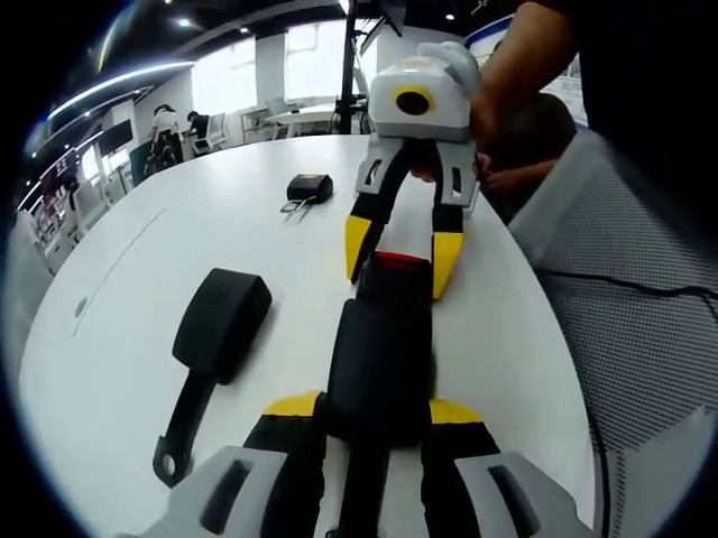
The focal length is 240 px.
(1) So how far is the spot at [241, 231] from the spot at [219, 156]? Measure in inches.
Solution: 21.5 inches
(2) So how far is the spot at [224, 276] from the spot at [294, 378]? Measure in inches.
Solution: 3.3 inches
(3) So how far is the spot at [358, 309] from the spot at [229, 266]? Measure in inches.
Solution: 5.7 inches
(4) Range to the spot at [241, 231]? Measure in inches.
Solution: 9.1 inches
(5) What's the depth of the spot at [294, 378] in this frame? Measure in inches.
Solution: 5.1 inches
